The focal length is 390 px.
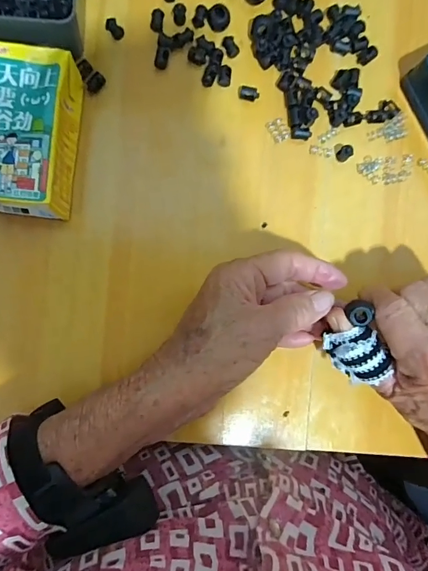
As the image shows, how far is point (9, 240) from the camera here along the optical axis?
11.69 inches

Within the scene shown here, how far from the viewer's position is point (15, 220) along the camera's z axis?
299mm

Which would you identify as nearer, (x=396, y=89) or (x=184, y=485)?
(x=184, y=485)

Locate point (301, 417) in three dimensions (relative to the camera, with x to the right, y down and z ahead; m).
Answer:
(0.068, 0.103, 0.304)

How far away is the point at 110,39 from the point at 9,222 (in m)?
0.162

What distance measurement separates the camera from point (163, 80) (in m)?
0.320

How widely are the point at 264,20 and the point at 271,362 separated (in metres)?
0.262

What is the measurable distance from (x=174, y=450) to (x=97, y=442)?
0.419ft

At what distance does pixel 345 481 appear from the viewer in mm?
327

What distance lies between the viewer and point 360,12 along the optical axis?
12.95 inches

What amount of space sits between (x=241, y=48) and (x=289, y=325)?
0.229 metres

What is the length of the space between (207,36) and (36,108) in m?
0.147

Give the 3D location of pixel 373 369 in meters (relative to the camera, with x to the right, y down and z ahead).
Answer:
(0.102, 0.054, 0.253)

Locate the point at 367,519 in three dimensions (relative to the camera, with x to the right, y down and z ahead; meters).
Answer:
(0.120, 0.184, 0.301)

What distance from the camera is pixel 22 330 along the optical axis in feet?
0.973

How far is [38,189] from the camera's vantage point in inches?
10.22

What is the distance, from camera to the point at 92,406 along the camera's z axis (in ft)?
0.699

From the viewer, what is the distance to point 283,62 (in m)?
0.321

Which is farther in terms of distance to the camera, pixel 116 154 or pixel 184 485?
pixel 116 154

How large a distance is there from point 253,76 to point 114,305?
0.690 ft
